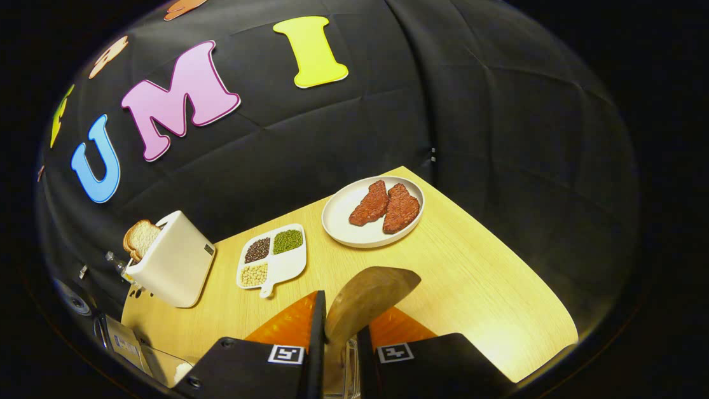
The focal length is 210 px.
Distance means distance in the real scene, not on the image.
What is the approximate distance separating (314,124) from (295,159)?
127 mm

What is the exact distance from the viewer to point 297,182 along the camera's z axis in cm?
59.4

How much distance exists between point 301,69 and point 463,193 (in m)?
0.749

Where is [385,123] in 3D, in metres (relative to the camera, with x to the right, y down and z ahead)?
(0.106, -0.283, 0.625)

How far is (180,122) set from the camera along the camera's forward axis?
36.3cm

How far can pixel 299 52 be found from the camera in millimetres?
417

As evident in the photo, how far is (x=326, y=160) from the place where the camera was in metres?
0.601

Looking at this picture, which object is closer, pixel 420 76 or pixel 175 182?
pixel 175 182

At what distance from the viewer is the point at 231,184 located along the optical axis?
0.510m

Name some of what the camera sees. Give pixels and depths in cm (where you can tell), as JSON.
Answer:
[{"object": "plate", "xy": [336, 219], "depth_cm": 41.7}, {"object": "wooden spoon", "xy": [368, 299]}]

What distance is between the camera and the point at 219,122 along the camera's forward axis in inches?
16.59

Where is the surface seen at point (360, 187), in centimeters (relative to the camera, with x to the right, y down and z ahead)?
(1.5, -3.2, 48.1)

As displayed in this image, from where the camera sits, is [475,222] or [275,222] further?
[275,222]

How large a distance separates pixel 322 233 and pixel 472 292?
30.3 centimetres

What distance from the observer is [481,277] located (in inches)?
9.02

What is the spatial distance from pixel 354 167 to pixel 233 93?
1.473 feet

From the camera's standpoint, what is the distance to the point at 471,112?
53.4 cm

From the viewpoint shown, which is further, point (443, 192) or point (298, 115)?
point (443, 192)
